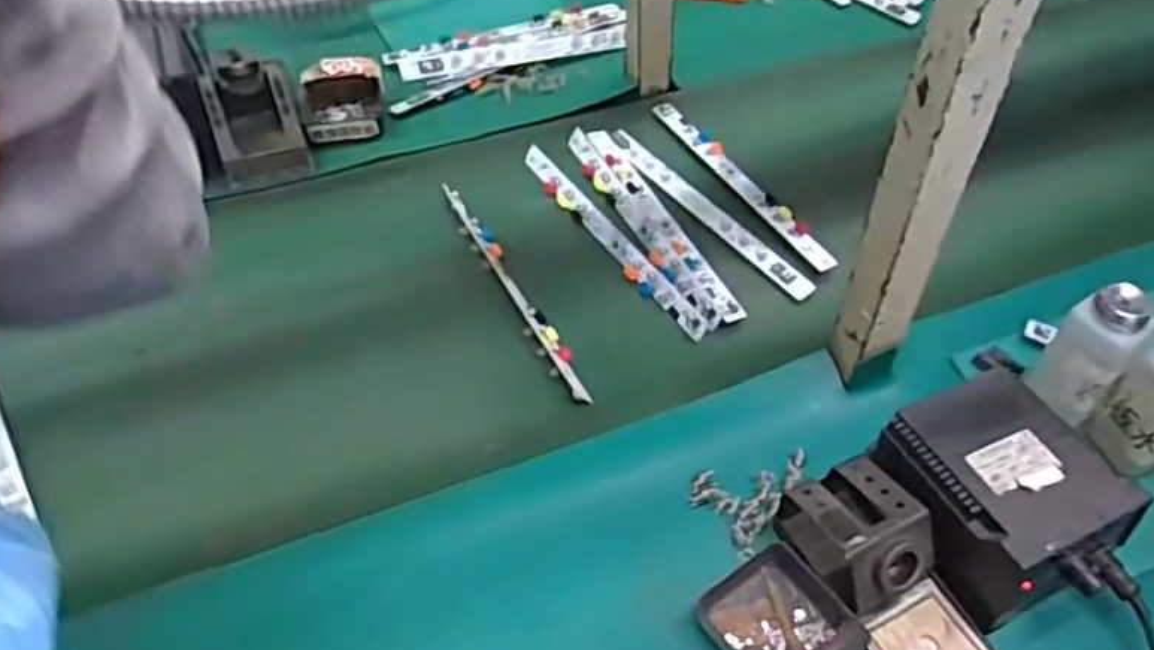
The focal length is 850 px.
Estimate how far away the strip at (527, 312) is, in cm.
75.7
